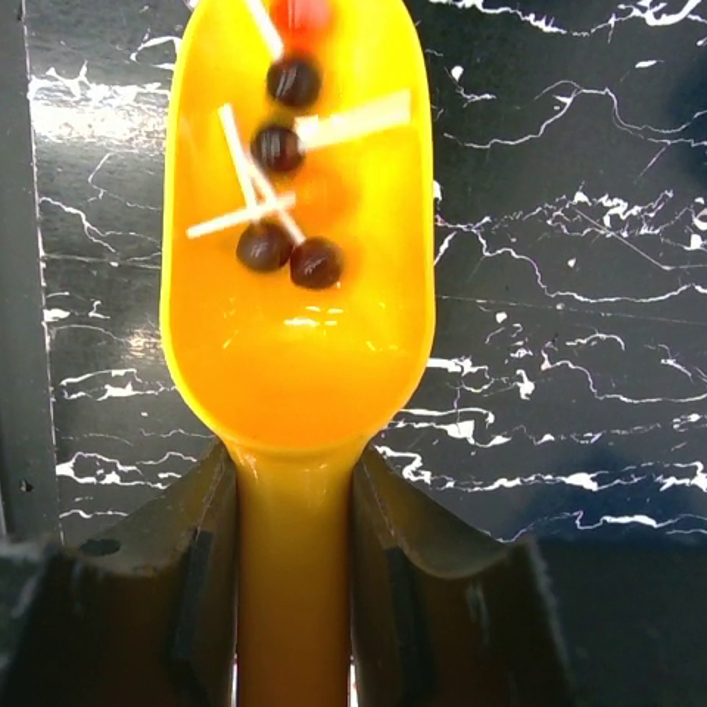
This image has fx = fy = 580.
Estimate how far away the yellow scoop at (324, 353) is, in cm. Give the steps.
True size ≈ 5.3 cm
Opposite edges: (165, 353), (427, 353)
Size in pixels = 427 - 165 = 262 px
Distance = focal length · true size / size in pixels = 580 · 5.3 / 262 = 11.7 cm
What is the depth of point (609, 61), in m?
0.278
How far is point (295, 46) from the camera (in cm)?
13.4
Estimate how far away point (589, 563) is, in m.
0.033
